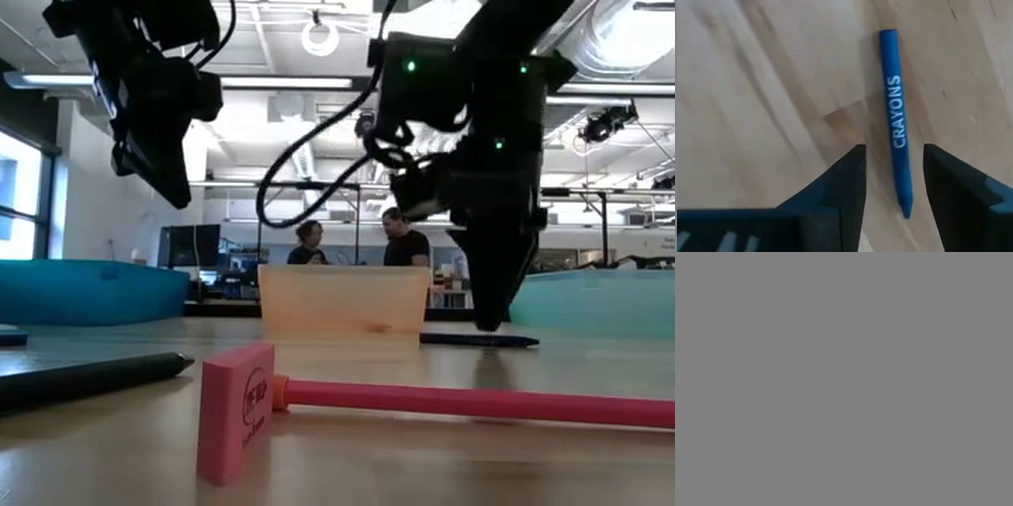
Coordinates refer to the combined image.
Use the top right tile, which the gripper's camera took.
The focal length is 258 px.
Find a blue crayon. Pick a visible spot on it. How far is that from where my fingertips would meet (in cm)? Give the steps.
Where the fingertips would meet: pixel (899, 154), depth ~ 10.9 cm
Blue crayon: pixel (894, 143), depth ~ 11.4 cm
Forward = object depth - fingertip depth = 11.4 - 10.9 = 0.5 cm
Right of the fingertips ~ -0.2 cm
Down from the fingertips ~ -0.4 cm
Distance = sqrt(forward**2 + right**2 + down**2) = sqrt(0.5**2 + (-0.2)**2 + (-0.4)**2) = 0.7 cm
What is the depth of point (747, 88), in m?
0.115
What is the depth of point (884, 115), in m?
0.117
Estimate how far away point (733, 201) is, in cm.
12.9
